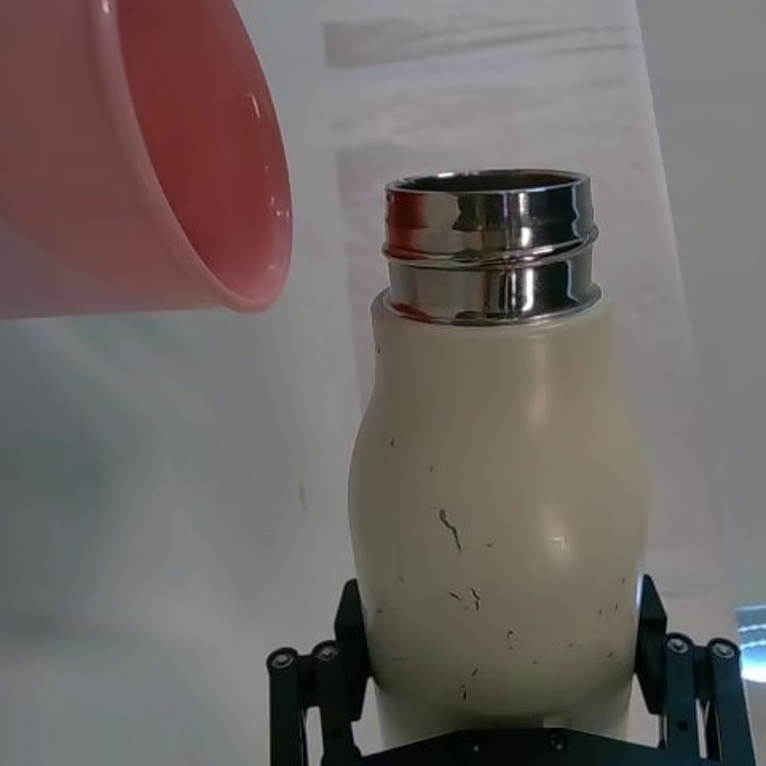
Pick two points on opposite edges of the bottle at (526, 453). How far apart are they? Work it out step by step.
True size ≈ 6.2 cm
Opposite edges: (352, 463), (637, 448)
Size in pixels = sqrt((637 - 352)^2 + (463 - 448)^2) = 285 px
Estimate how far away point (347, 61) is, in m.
0.63
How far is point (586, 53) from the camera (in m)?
0.62
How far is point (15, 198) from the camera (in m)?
0.09
